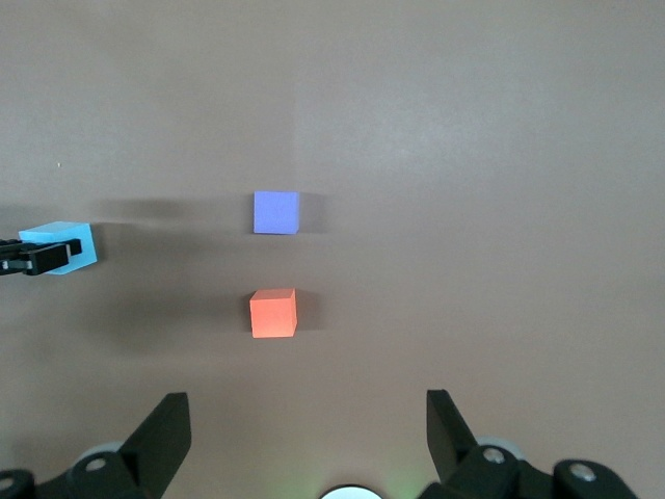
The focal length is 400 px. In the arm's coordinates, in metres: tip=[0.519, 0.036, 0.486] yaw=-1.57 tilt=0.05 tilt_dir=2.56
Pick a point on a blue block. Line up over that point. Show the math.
Blue block: pixel (275, 208)
Where the gripper would land: (334, 239)
Gap right in the image ~ -0.082 m
Gap up in the image ~ 0.054 m
Image right, in the arm's axes = (cos(yaw), sin(yaw)) = (cos(-1.57), sin(-1.57)) = (0.001, -1.000)
Image up, in the arm's axes = (-sin(yaw), cos(yaw)) = (1.000, 0.001)
Move = gap right * image right + gap up * image up = -0.082 * (0.001, -1.000) + 0.054 * (1.000, 0.001) = (0.054, 0.082) m
Target = tip + move = (0.519, 0.036) + (0.054, 0.082) = (0.573, 0.118) m
Length of the move = sqrt(0.054**2 + 0.082**2) = 0.098 m
Already lined up (within 0.02 m)? 0.098 >= 0.02, so no
